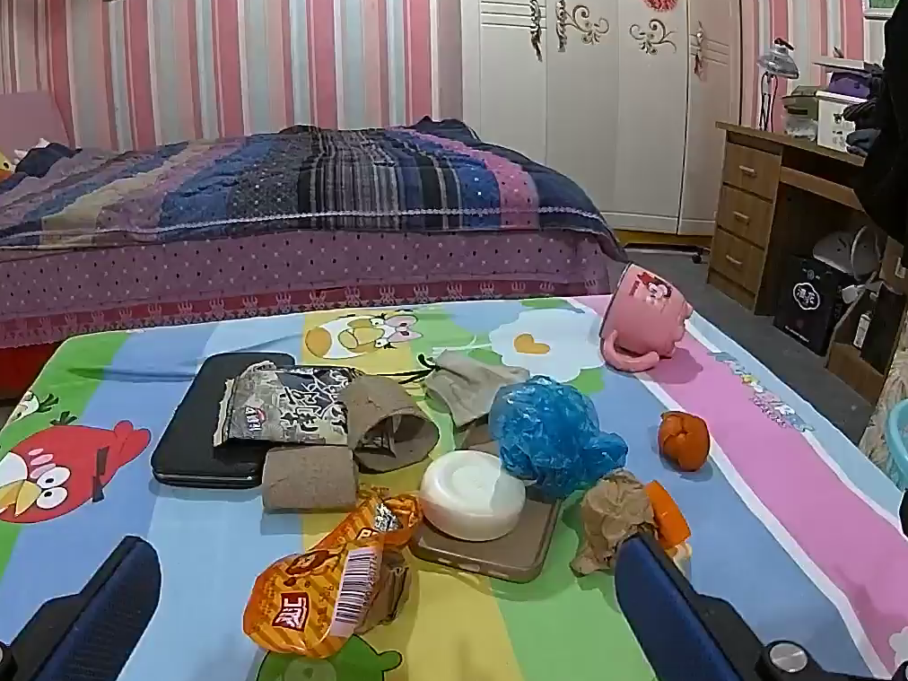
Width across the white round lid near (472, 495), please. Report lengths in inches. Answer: Around 2.3 inches across.
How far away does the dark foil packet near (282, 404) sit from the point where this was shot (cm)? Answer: Roughly 36.8 centimeters from the viewpoint.
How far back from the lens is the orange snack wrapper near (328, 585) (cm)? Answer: Depth: 21.6 centimeters.
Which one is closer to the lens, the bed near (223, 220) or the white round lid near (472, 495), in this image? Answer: That's the white round lid.
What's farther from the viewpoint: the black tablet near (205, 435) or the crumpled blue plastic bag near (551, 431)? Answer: I think the black tablet.
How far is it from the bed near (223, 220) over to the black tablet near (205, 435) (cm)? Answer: ~87.5 centimeters
